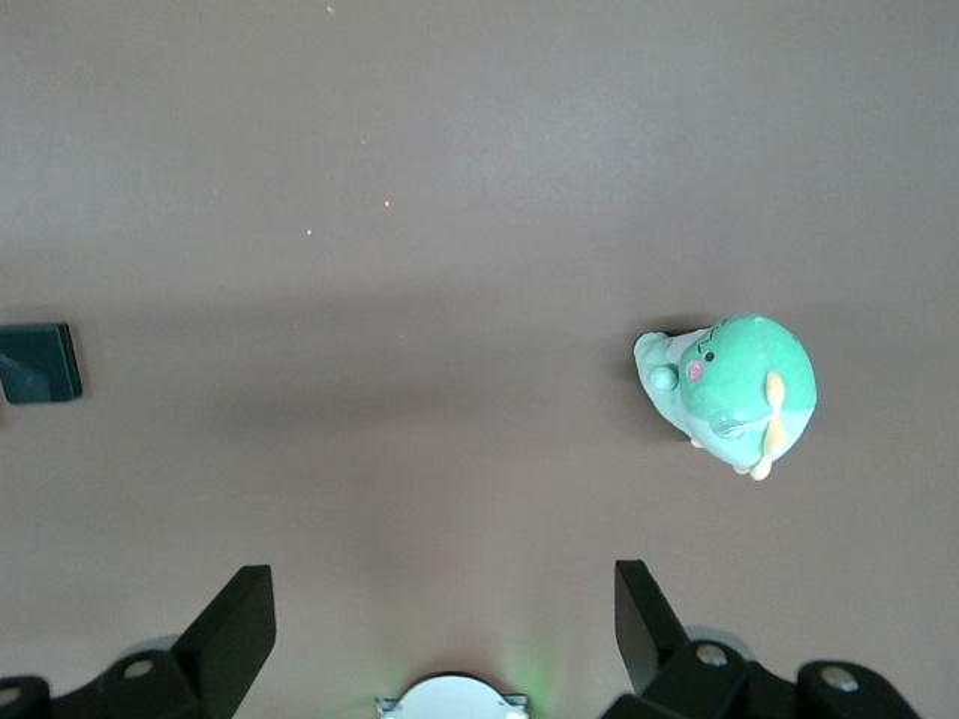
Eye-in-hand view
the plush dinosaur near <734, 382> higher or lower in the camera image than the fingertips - higher
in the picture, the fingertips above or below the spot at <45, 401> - below
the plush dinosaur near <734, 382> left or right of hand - right
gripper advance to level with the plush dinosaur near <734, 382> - 28 centimeters
